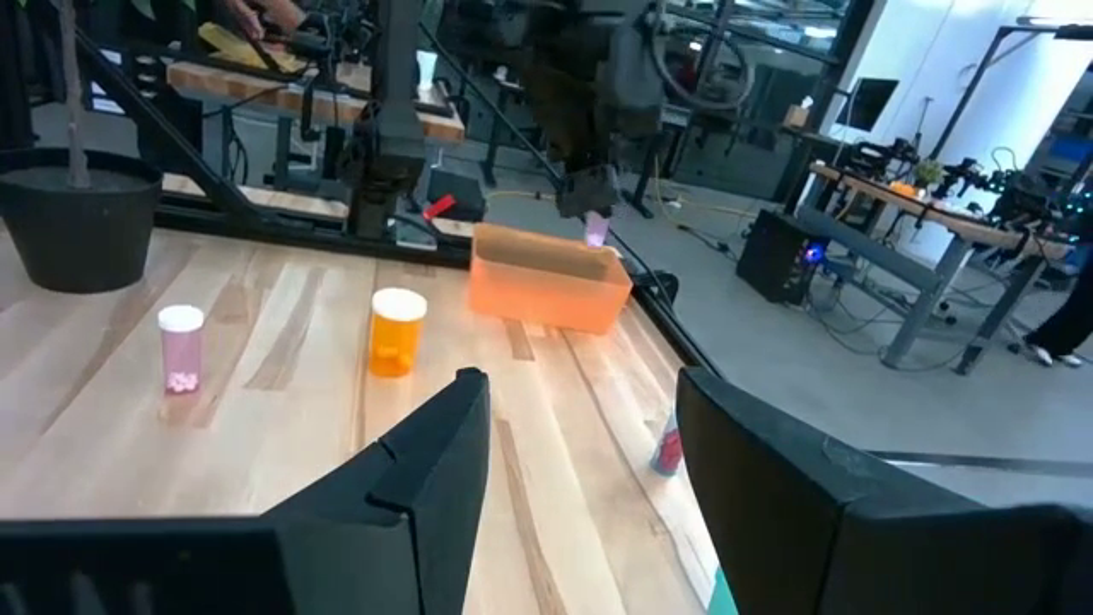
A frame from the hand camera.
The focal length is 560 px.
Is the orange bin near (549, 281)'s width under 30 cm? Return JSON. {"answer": true}
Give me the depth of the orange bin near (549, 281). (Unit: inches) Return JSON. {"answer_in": 23.6}
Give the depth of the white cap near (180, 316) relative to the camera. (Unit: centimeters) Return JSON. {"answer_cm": 38.4}
